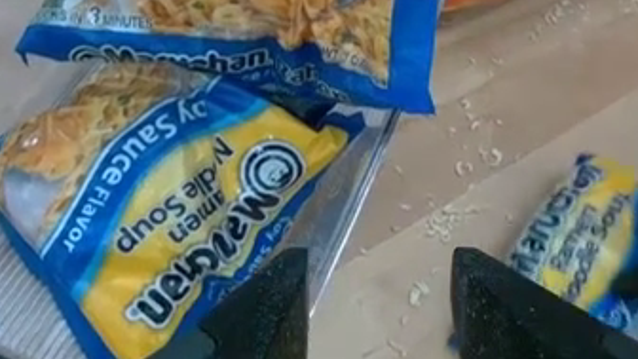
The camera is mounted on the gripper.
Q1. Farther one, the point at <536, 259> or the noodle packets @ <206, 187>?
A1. The point at <536, 259>

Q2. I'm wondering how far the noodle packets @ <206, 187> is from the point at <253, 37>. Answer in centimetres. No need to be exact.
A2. Approx. 5 centimetres

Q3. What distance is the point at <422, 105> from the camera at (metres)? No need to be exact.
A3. Approx. 0.19 metres

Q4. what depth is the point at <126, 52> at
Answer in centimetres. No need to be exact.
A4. Approx. 20 centimetres

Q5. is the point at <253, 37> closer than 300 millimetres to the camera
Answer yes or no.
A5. Yes

